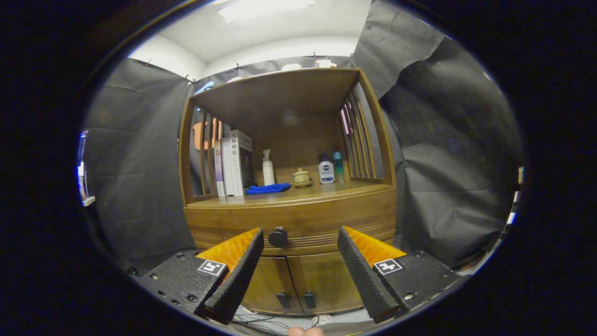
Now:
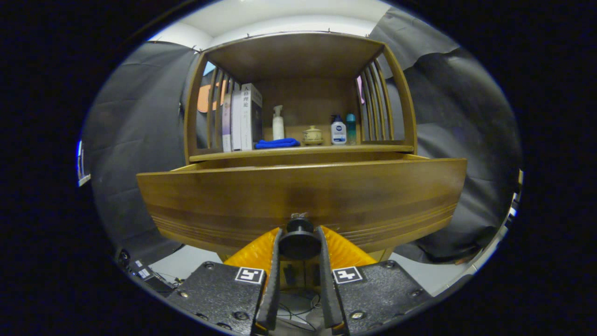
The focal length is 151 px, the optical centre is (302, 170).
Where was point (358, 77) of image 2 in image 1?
[341, 110]
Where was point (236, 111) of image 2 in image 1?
[226, 159]
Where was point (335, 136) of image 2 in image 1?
[323, 176]
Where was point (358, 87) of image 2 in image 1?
[342, 121]
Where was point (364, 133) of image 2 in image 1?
[351, 169]
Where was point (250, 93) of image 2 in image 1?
[238, 139]
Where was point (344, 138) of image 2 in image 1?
[332, 177]
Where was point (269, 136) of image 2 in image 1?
[261, 180]
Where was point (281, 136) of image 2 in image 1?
[271, 180]
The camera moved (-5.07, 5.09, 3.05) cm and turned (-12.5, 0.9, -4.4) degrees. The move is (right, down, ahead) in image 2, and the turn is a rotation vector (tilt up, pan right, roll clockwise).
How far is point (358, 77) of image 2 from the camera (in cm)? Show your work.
Match in image 1: (341, 110)
Lens distortion: too large to triangulate
Depth ≈ 48.1 cm
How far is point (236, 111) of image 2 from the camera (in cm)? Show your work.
Match in image 1: (226, 159)
Lens distortion: too large to triangulate
Depth ≈ 42.8 cm
